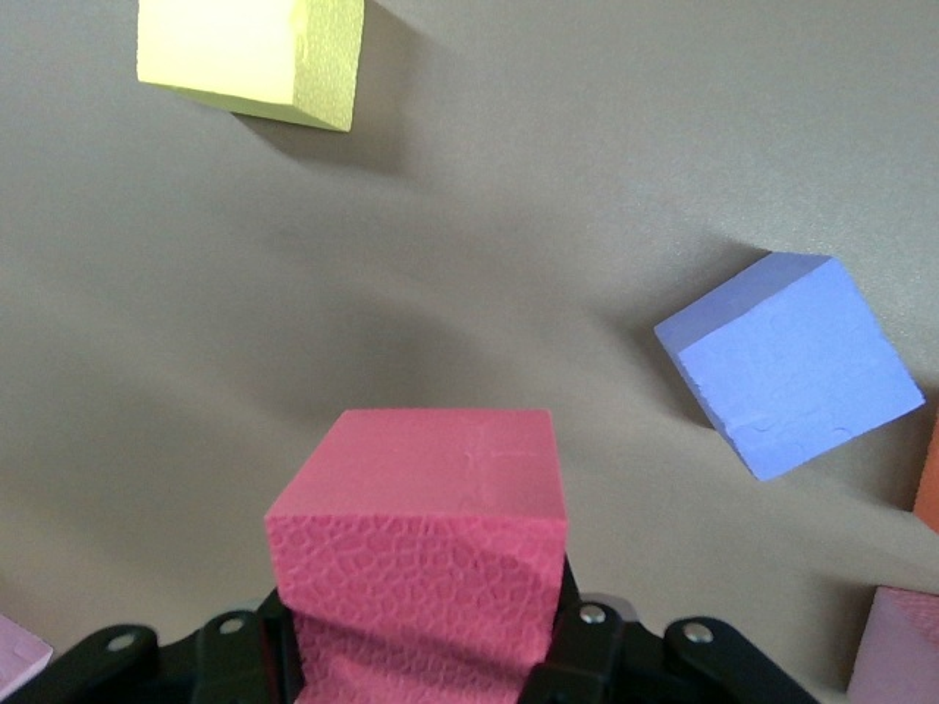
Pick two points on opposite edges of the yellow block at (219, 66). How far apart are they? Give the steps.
True size ≈ 8.7 cm
Endpoints: (137, 66), (358, 66)
Size in pixels = 358 - 137 = 221 px
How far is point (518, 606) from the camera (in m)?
0.124
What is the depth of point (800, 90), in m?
0.227
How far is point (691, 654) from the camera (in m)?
0.099
